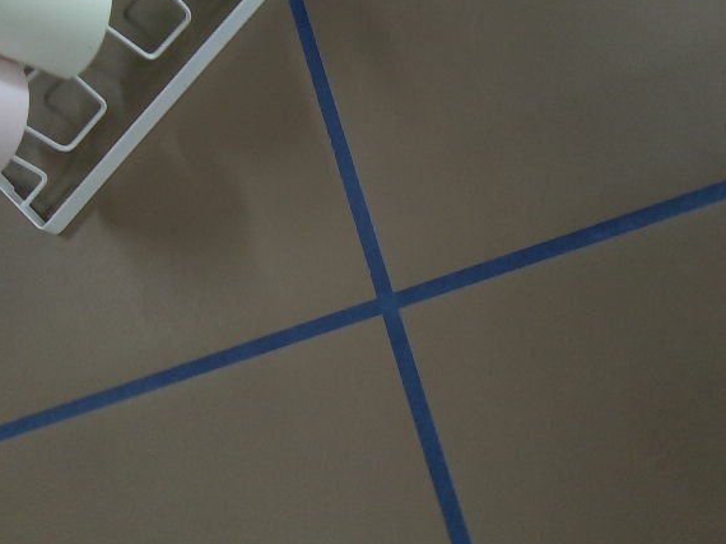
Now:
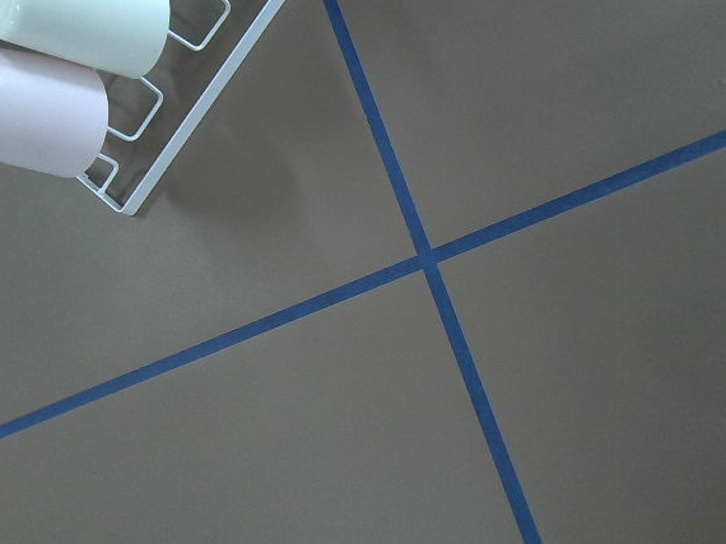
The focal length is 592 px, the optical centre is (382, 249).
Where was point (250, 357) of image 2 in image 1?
[174, 407]
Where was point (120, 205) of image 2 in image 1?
[43, 221]
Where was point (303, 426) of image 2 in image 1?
[229, 494]
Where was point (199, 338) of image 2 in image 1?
[117, 381]
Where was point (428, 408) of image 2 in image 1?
[378, 481]
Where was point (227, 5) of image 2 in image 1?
[187, 15]
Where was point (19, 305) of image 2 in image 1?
out of view
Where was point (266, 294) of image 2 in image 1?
[201, 335]
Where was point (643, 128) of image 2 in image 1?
[637, 170]
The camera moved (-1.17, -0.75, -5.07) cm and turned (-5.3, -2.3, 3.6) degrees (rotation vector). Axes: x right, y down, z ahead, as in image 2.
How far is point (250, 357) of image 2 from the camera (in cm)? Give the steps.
In image 1: (174, 407)
Lens distortion: small
With the camera's turn undone = (174, 407) rotated by (5.3, 2.3, -3.6) degrees = (213, 359)
Parallax in x = 213 − 250 = -37 px
Pixels from centre = 213 − 382 = -169 px
Depth = (focal length × move right − pixels from centre × move ahead) ÷ parallax = (592 × (-1.17) − (-169) × (-5.07)) ÷ (-37) = (-692.64 − 856.83) ÷ (-37) = -1549.47 ÷ (-37) = 41.9 cm
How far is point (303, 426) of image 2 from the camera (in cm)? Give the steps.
In image 1: (229, 494)
Lens distortion: small
With the camera's turn undone = (229, 494) rotated by (5.3, 2.3, -3.6) degrees = (272, 438)
Parallax in x = 272 − 303 = -31 px
Pixels from centre = 272 − 382 = -110 px
Depth = (focal length × move right − pixels from centre × move ahead) ÷ parallax = (592 × (-1.17) − (-110) × (-5.07)) ÷ (-31) = (-692.64 − 557.7) ÷ (-31) = -1250.34 ÷ (-31) = 40.3 cm
